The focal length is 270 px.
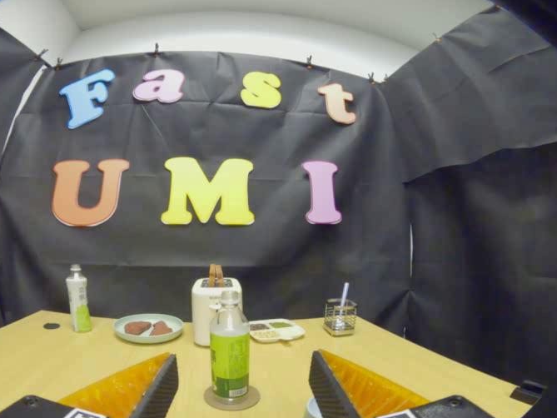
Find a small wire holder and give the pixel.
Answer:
[339, 316]

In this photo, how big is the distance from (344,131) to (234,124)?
48.7 centimetres

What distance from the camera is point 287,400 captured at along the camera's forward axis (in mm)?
319

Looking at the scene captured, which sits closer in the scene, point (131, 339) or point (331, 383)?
point (331, 383)

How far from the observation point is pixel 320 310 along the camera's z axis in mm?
956

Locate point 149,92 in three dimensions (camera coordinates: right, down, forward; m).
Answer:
(-0.517, -0.600, 0.942)

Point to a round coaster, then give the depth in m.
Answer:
[234,404], 0.296 m

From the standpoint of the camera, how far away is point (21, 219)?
0.644 m

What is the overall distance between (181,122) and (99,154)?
0.348 m

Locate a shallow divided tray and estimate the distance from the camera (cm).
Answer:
(276,329), 67.6 cm

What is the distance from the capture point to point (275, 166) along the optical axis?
1027 millimetres

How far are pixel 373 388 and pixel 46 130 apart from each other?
1300 millimetres

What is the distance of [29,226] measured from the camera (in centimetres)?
65.8

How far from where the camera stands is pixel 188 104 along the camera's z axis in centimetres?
98.1

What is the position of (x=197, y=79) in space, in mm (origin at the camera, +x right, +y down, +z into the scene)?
(-328, -676, 1017)

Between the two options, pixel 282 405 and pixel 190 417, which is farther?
pixel 282 405

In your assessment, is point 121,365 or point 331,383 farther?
point 121,365

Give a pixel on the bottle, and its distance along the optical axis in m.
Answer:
(230,346), 0.329 m

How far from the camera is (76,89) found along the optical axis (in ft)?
2.725

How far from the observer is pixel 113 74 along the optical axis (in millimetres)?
907

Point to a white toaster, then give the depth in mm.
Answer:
(211,299), 570 mm

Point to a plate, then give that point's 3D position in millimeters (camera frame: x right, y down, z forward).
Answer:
(148, 328), at (-352, 365, 598)

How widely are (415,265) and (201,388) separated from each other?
1.052 meters
